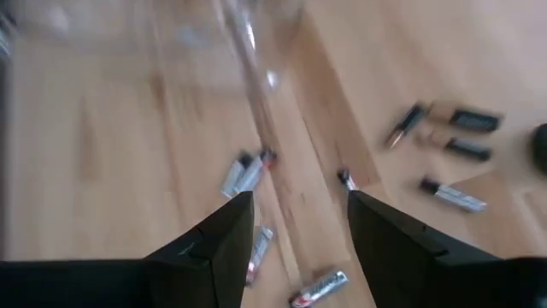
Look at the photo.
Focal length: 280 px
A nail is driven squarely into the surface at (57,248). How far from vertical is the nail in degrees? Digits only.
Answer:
0
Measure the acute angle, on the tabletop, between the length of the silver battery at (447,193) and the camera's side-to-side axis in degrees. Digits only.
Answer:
28
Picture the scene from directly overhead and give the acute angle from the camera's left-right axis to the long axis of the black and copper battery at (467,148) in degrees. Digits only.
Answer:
25
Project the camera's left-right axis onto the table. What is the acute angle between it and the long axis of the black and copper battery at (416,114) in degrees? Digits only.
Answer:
46
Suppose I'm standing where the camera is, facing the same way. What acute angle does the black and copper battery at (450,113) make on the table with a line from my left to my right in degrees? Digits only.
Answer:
32
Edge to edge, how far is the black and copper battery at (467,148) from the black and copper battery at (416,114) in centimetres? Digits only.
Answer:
1.3
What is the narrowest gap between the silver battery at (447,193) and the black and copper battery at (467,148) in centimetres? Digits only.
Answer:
2.7
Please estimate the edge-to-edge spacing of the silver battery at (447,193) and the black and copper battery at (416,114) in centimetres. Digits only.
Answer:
4.5
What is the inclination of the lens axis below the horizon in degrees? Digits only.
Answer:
69
